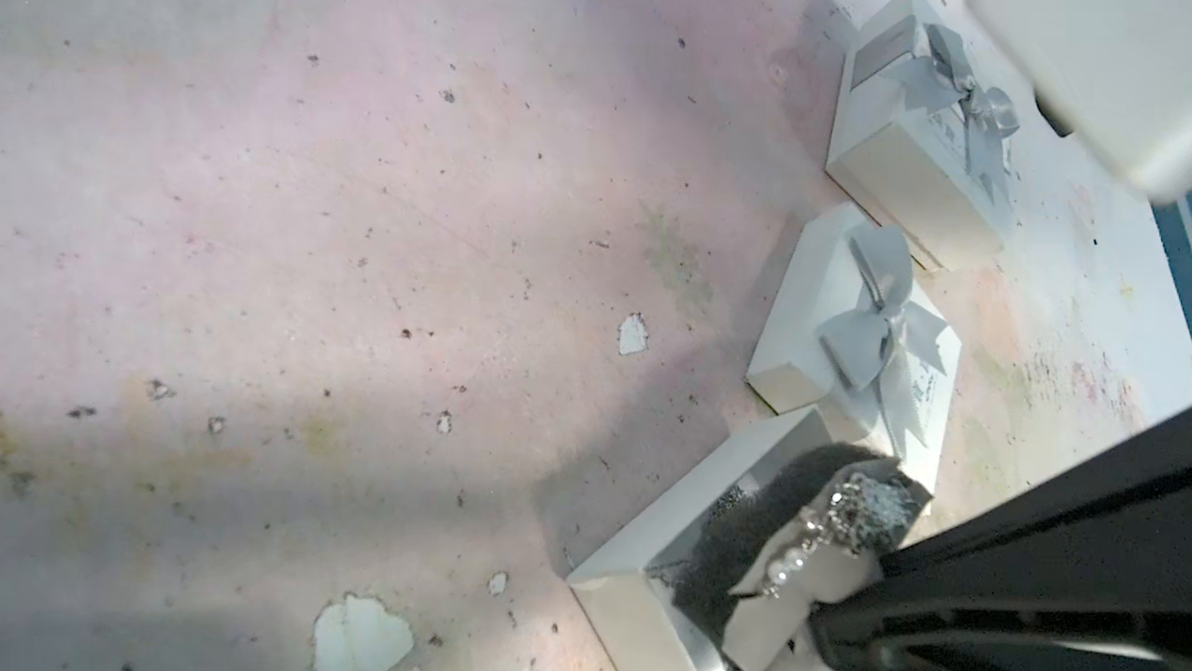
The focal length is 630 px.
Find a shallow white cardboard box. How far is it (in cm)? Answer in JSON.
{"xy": [899, 166], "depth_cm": 23.2}
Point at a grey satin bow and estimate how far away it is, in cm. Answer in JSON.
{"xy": [873, 337], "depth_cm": 19.4}
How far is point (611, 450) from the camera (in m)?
0.161
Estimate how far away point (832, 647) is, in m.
0.131
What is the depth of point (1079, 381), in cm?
34.4
